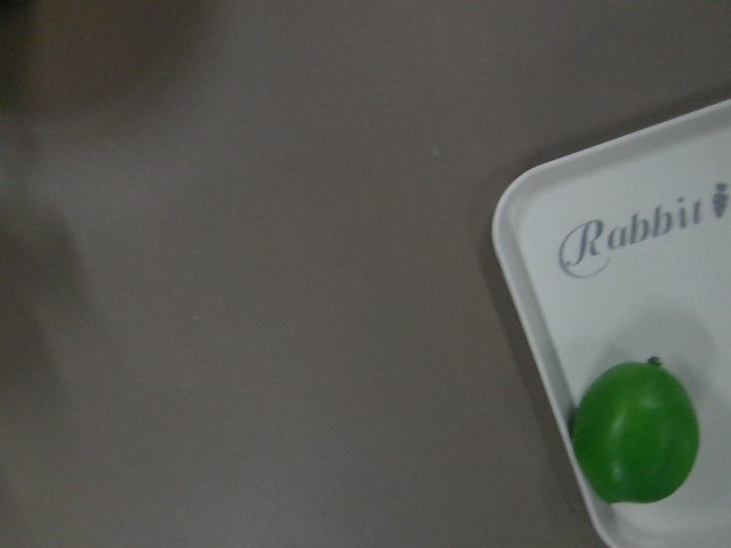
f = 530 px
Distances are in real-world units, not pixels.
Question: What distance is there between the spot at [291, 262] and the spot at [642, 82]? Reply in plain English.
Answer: Somewhere around 207 mm.

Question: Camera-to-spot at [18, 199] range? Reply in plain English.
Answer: Approximately 335 mm.

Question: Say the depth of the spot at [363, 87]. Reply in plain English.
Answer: About 290 mm.

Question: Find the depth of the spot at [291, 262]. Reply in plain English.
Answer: It's 308 mm away.

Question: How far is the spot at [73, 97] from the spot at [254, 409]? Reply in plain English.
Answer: Around 218 mm.

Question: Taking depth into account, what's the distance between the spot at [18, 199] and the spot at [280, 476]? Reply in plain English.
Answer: About 240 mm.

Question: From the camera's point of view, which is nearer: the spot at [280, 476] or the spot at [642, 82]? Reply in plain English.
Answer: It's the spot at [642, 82].

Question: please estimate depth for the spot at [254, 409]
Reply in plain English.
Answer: Maybe 321 mm.

